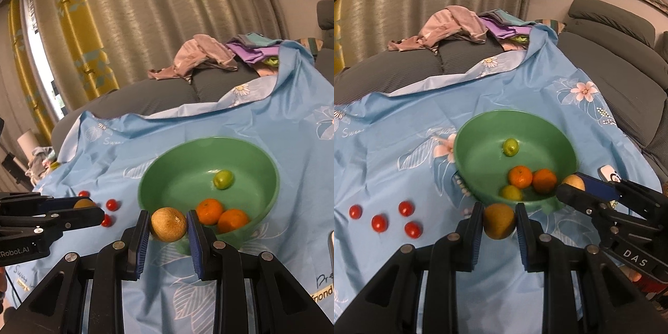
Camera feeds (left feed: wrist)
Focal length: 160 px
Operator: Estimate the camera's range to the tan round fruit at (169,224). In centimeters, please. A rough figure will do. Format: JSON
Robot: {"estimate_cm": 10}
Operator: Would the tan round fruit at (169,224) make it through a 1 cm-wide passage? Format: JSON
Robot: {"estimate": false}
